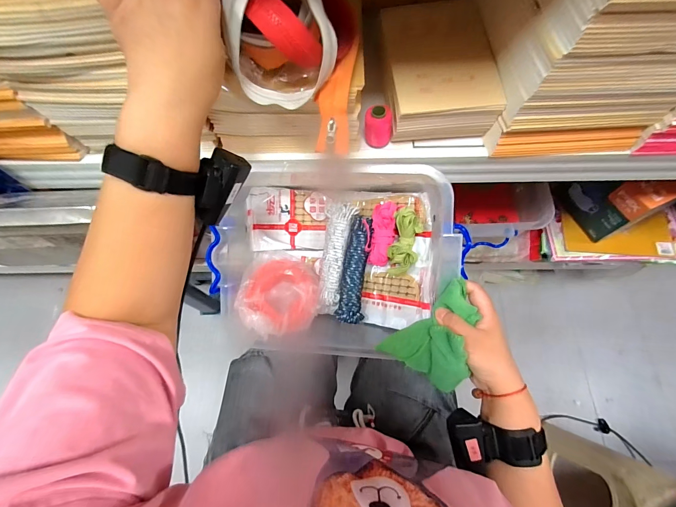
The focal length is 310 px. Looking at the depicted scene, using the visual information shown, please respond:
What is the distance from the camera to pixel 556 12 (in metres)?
0.291

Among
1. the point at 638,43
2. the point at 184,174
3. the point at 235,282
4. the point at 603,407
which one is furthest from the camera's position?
the point at 603,407

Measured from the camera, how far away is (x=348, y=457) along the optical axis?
26.8cm

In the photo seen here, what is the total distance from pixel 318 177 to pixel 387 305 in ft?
0.745

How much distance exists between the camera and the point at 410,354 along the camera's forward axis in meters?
0.391

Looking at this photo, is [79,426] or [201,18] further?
[201,18]

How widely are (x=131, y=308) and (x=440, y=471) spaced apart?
303 mm

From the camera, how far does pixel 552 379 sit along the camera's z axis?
89.2cm

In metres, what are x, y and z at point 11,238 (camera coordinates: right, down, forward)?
(-0.373, -0.018, 0.356)

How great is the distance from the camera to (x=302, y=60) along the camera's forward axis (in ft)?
1.002

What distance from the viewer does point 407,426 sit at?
45.8 centimetres

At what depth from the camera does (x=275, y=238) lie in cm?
49.6

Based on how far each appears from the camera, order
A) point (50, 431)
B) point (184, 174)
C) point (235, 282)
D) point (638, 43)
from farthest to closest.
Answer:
point (235, 282)
point (638, 43)
point (184, 174)
point (50, 431)

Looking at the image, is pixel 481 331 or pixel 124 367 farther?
pixel 481 331

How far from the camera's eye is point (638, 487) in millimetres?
553

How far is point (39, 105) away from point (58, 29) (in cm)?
12.4

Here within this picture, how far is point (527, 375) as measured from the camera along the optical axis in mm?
923

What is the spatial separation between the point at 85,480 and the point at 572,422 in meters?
1.131

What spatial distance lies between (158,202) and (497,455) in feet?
1.389

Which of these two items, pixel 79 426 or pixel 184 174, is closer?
pixel 79 426

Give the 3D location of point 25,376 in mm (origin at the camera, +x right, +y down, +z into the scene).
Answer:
(-213, 84, 213)

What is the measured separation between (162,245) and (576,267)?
84.5 cm

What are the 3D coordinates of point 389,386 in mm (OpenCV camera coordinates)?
(82, 211, 492)
